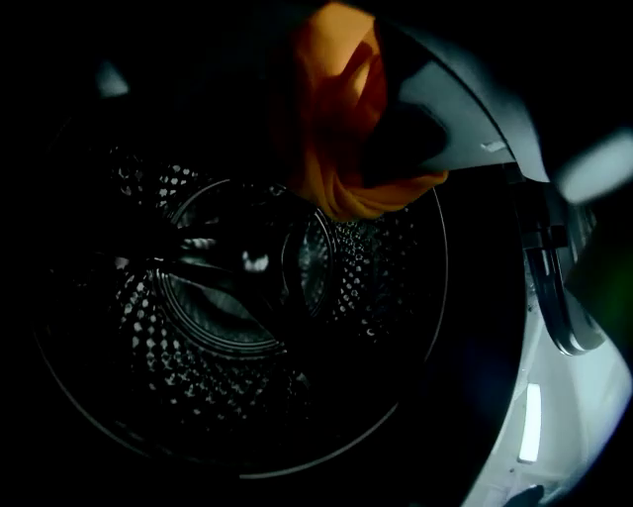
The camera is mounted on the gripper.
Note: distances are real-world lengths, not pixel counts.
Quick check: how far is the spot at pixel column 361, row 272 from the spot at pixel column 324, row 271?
132 millimetres
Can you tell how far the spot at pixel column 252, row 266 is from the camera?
408 millimetres
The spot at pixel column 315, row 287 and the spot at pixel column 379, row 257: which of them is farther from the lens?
the spot at pixel column 315, row 287
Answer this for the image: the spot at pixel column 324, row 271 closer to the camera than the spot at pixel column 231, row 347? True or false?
false
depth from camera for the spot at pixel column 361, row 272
400 millimetres
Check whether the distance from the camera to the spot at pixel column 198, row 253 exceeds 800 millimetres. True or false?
false
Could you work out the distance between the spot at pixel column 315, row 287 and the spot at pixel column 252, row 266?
200 millimetres
